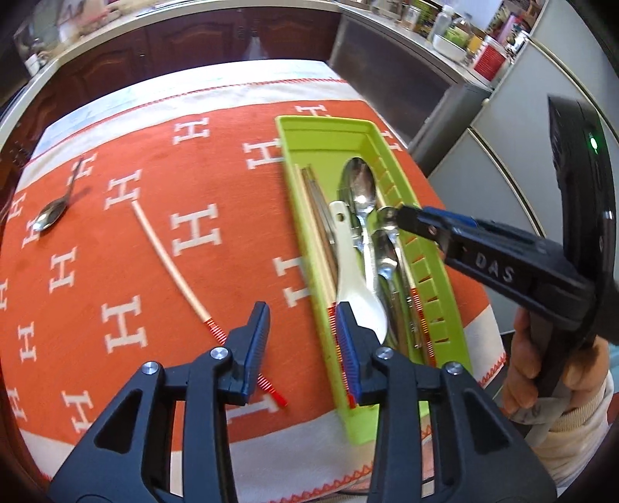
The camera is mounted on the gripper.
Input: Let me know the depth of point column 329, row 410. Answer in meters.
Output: 0.160
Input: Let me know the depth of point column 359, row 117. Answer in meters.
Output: 0.331
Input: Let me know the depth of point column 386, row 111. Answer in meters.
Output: 0.690
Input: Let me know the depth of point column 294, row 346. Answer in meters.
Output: 0.180
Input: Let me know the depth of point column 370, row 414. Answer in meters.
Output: 0.158
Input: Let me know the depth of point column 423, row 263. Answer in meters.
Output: 0.204
